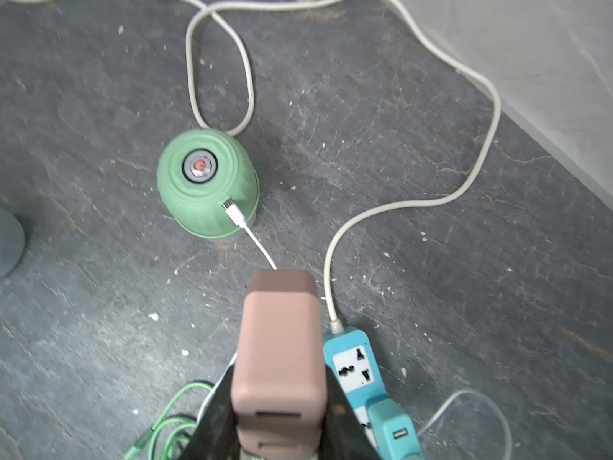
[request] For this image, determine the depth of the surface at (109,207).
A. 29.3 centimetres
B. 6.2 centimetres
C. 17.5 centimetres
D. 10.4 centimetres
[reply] A
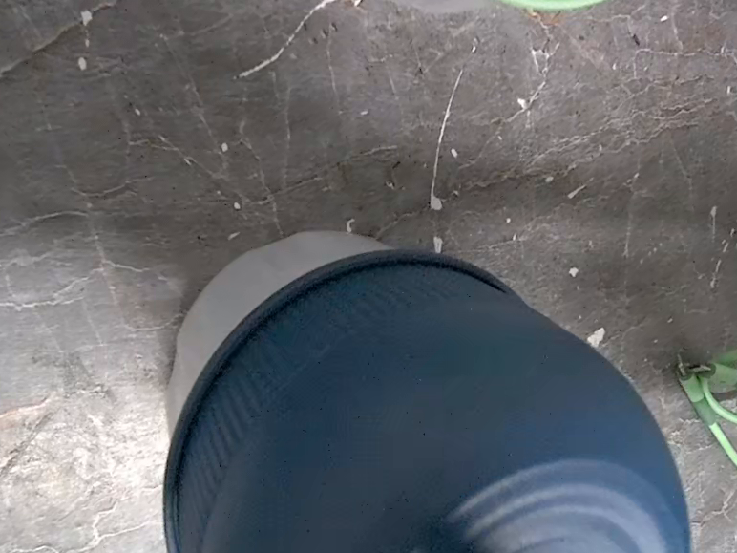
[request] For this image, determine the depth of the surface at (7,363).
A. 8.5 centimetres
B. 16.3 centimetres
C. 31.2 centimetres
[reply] B
